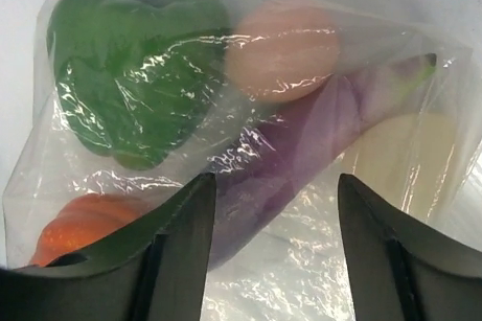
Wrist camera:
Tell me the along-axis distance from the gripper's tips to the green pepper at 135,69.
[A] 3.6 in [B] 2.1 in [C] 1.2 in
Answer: [B]
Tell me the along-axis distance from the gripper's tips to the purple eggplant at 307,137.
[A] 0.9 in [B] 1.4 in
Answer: [B]
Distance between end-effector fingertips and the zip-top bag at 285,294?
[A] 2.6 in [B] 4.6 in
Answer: [B]
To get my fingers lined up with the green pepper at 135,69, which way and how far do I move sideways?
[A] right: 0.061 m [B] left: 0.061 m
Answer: [B]
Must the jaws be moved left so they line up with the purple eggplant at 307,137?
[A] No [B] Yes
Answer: [A]
